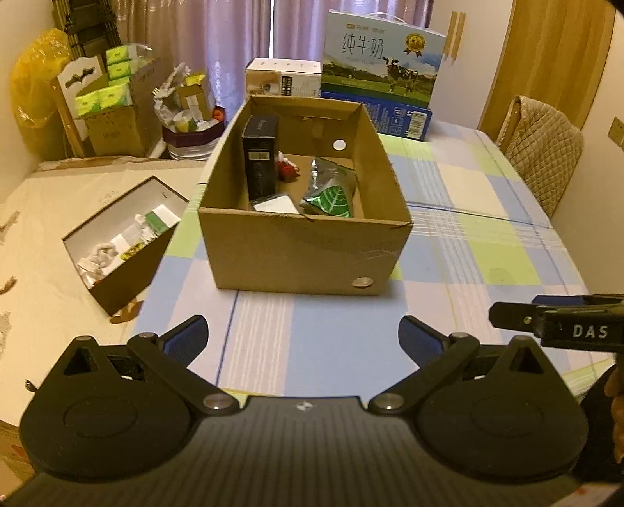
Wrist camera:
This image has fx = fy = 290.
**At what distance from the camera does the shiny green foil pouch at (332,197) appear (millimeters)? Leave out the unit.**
416

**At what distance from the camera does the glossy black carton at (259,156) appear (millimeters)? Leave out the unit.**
391

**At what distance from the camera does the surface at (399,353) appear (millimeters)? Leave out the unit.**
316

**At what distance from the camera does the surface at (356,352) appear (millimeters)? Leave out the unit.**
315

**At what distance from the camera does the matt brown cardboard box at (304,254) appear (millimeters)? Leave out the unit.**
302

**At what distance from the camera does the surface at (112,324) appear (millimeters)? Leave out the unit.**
566

